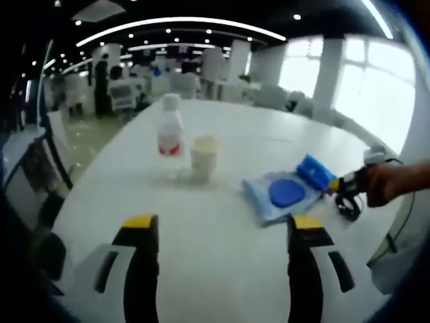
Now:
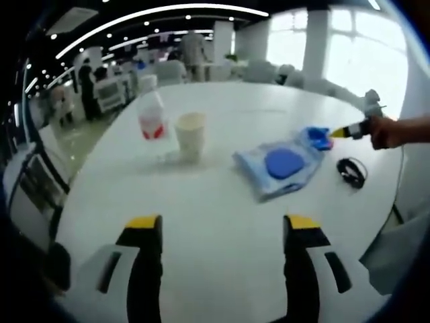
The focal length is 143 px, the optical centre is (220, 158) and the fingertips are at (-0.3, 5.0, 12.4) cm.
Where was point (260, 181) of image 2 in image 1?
[263, 208]
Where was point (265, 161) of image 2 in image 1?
[269, 190]
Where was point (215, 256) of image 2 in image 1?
[215, 272]
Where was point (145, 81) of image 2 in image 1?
[168, 98]
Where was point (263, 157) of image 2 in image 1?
[267, 186]
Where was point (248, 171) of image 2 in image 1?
[253, 197]
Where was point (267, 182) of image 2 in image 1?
[269, 209]
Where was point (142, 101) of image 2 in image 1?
[162, 117]
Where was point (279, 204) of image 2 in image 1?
[278, 230]
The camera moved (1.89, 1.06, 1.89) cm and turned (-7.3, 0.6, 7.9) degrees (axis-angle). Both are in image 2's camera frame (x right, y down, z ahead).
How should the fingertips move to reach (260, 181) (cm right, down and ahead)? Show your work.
Match in image 1: (263, 208)
Lens distortion: small
Without the rotation = (263, 208) rotated by (7.3, -0.6, -7.9) degrees = (265, 182)
Shift in x = 265 - 260 = 5 px, too small to triangulate
Depth ~ 24.2 cm
Right of the camera ~ 7.1 cm
Down from the camera ~ 4.1 cm
Offset = (right, down, depth) - fingertips = (7.1, 4.1, 24.2) - (-0.3, 5.0, 12.4) = (7.4, -0.9, 11.8) cm
Is that point where the fingertips would close? no
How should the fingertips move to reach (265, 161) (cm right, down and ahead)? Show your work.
Match in image 1: (269, 190)
Lens distortion: small
Without the rotation = (269, 190) rotated by (7.3, -0.6, -7.9) degrees = (269, 165)
Shift in x = 269 - 265 = 4 px, too small to triangulate
Depth ~ 28.6 cm
Right of the camera ~ 9.2 cm
Down from the camera ~ 0.8 cm
Offset = (right, down, depth) - fingertips = (9.2, 0.8, 28.6) - (-0.3, 5.0, 12.4) = (9.5, -4.2, 16.2) cm
Is that point where the fingertips would close? no
